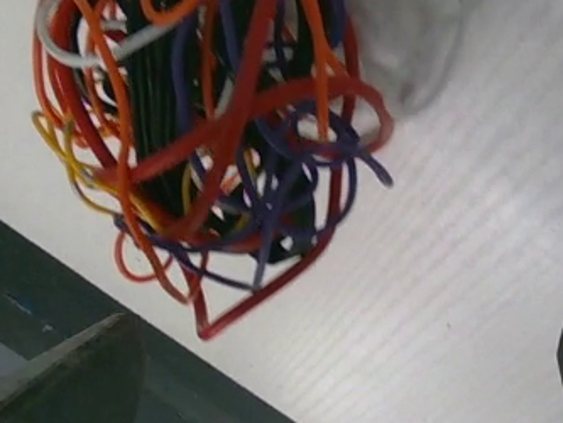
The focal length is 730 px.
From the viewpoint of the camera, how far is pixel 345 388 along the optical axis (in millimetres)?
279

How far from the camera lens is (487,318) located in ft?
0.70

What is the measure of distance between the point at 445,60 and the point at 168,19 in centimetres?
6.3

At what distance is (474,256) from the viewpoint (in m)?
0.20

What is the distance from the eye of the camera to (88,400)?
0.394ft

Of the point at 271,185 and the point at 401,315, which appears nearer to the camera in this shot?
the point at 271,185

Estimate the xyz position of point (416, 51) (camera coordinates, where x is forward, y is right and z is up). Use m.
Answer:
(0.168, 0.032, 0.037)

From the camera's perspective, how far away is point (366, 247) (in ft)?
0.72

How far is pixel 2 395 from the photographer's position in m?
0.10

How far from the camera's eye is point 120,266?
0.30 meters

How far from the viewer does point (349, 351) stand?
0.26 m

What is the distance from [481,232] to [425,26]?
0.06m

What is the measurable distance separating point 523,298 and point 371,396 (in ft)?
0.30

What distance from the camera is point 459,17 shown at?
157 millimetres

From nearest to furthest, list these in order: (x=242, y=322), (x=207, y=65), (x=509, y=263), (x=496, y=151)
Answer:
(x=207, y=65)
(x=496, y=151)
(x=509, y=263)
(x=242, y=322)

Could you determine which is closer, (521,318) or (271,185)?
(271,185)

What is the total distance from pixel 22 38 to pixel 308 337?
13.9 centimetres

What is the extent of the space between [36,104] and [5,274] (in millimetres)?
138

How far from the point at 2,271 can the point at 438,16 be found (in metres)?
0.28

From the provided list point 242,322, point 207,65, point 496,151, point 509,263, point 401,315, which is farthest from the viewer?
point 242,322

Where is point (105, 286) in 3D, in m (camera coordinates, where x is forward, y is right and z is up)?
(0.325, -0.075, -0.033)

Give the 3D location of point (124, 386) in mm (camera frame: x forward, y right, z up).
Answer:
(138, -29, -33)
